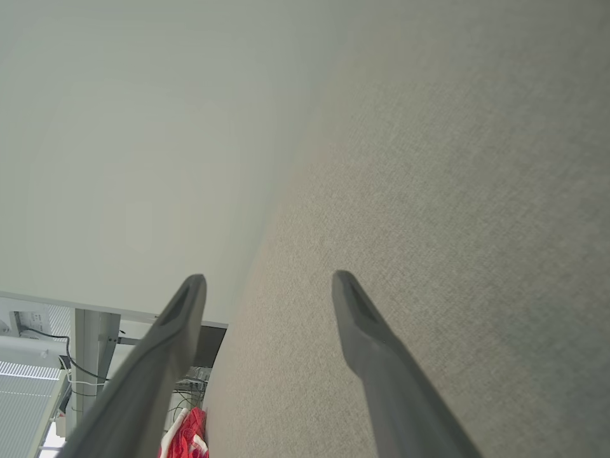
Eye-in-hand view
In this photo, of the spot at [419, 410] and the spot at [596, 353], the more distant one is the spot at [596, 353].
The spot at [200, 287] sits 4in from the camera.
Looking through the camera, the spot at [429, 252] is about 6in away.
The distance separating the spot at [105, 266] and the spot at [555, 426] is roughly 36in.
